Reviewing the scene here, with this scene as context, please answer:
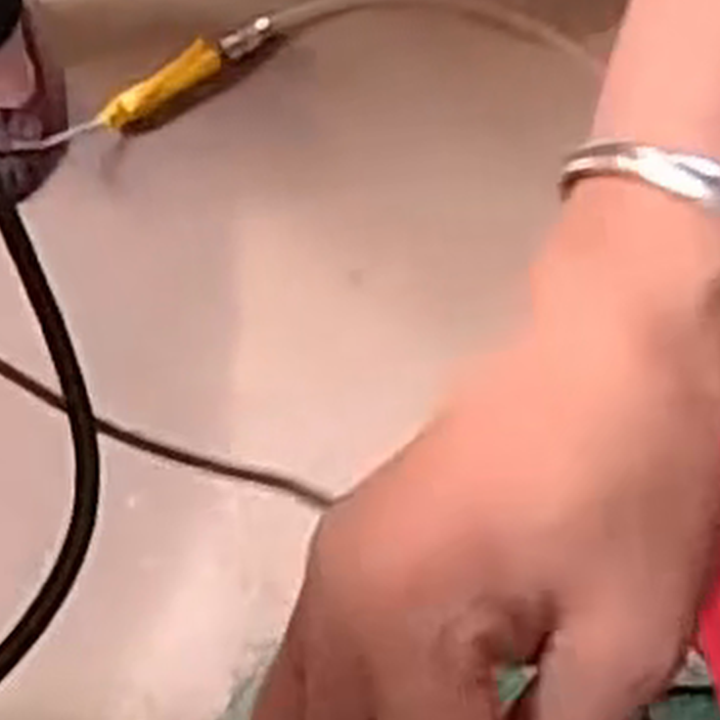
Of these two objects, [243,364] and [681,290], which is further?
[243,364]

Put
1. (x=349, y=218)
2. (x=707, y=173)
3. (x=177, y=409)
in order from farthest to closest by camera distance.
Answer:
(x=349, y=218)
(x=177, y=409)
(x=707, y=173)

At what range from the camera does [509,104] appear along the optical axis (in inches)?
59.89

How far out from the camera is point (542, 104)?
1528 mm

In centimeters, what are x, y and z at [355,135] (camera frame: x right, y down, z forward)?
(-0.5, -21.9, 147.8)

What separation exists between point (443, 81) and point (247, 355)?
37.4 cm

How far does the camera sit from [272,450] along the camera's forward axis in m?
1.295

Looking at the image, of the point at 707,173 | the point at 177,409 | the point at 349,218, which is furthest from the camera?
the point at 349,218

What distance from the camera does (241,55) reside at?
147.4 centimetres

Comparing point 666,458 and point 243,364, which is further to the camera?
point 243,364

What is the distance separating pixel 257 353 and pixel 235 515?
0.154 meters

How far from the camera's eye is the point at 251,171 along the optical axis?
1434 millimetres

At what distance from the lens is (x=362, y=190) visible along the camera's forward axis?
4.775 ft

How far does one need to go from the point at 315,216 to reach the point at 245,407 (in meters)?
0.219

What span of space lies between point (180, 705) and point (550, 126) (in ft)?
2.217

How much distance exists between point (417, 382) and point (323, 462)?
0.383 ft

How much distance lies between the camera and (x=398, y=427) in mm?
1319

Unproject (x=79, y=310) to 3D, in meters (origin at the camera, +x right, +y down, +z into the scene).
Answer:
(-0.247, -0.044, 1.337)

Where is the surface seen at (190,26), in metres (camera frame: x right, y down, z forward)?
(-0.168, -0.330, 1.490)

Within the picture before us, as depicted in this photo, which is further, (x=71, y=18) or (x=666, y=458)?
(x=71, y=18)

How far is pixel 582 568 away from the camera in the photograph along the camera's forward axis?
26.1 centimetres

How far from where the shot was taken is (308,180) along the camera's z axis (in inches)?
56.95

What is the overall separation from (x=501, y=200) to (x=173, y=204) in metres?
0.319
